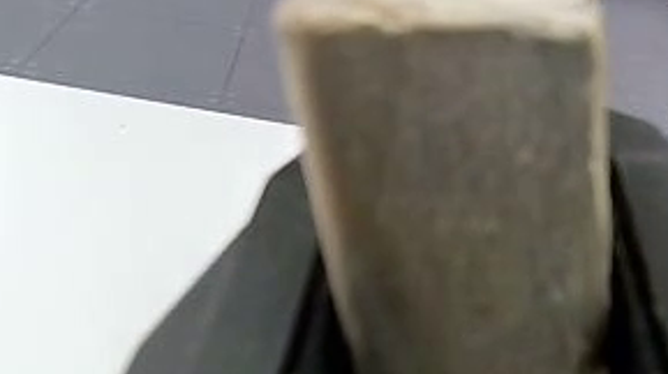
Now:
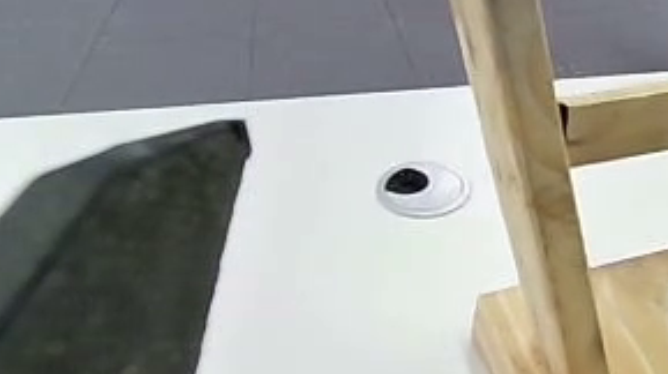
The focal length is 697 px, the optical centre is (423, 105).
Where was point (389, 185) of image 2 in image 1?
hidden
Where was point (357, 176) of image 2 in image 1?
hidden
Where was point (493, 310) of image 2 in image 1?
out of view
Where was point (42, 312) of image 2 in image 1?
on the gripper
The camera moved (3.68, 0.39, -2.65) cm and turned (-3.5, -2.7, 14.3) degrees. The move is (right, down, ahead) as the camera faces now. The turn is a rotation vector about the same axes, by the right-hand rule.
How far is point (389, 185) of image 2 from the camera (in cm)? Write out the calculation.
In image 1: hidden, so can't triangulate
Estimated depth ≈ 46.2 cm
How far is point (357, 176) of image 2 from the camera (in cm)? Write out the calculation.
In image 1: hidden, so can't triangulate
Estimated depth ≈ 47.0 cm
